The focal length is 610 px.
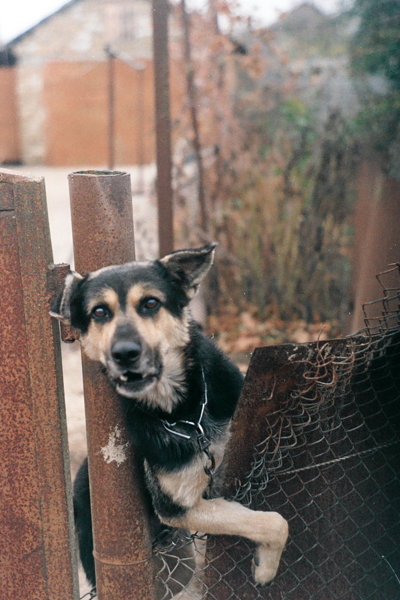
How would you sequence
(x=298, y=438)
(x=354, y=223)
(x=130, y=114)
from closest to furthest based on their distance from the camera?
(x=298, y=438), (x=354, y=223), (x=130, y=114)

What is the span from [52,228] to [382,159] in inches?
303

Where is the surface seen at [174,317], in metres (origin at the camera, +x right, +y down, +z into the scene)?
(-0.11, 0.08, 2.64)

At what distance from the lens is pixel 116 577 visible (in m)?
2.23

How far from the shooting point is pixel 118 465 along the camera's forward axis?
7.25ft

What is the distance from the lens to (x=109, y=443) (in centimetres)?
220

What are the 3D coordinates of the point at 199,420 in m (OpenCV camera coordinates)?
(0.00, 0.50, 2.52)

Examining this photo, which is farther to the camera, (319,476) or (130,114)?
(130,114)

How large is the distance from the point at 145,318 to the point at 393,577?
1.60 meters

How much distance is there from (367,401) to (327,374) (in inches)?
15.1

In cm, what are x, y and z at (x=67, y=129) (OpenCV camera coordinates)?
(-500, -646, 2297)

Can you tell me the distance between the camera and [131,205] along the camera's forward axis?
2184mm

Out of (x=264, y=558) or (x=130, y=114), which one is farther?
(x=130, y=114)

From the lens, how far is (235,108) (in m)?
8.54

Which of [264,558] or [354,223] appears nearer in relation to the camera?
[264,558]

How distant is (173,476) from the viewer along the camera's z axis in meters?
2.42

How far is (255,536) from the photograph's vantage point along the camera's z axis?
2.37 m

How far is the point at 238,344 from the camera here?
7140 millimetres

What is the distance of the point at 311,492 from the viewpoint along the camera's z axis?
8.28 feet

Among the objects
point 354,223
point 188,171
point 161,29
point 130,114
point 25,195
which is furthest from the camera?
point 130,114

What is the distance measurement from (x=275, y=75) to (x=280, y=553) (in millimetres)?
8310

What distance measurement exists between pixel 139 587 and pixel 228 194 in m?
6.05

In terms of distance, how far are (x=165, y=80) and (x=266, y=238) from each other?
11.2 feet
